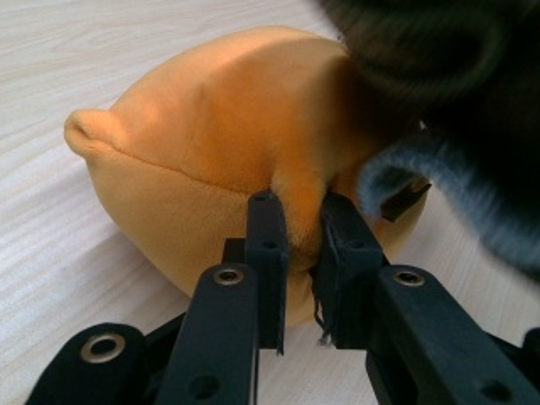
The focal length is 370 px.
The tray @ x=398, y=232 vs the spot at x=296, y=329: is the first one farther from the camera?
This photo doesn't show any tray.
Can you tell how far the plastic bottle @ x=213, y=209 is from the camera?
I don't see any plastic bottle in this image.
